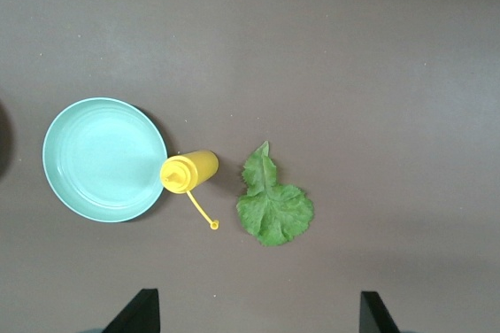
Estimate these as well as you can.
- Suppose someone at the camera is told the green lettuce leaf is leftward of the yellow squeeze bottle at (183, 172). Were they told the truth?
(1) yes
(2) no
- (2)
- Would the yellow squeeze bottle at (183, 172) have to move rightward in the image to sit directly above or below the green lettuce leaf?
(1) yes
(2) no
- (1)
